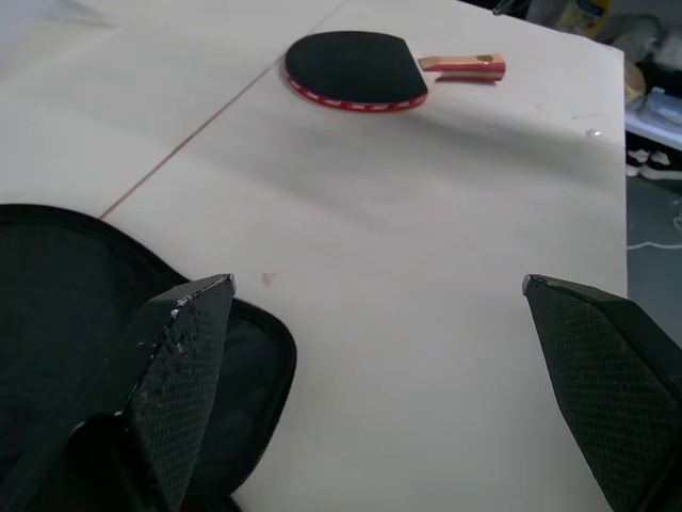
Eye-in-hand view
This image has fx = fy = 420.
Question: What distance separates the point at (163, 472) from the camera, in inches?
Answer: 2.5 in.

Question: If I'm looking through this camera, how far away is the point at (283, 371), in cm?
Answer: 25.0 cm.

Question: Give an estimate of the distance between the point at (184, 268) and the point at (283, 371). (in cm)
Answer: 10.6 cm.

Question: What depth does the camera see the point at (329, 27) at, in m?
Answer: 0.545 m.

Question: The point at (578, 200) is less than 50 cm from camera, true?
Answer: Yes.

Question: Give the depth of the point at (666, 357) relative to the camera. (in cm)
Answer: 6.3 cm.

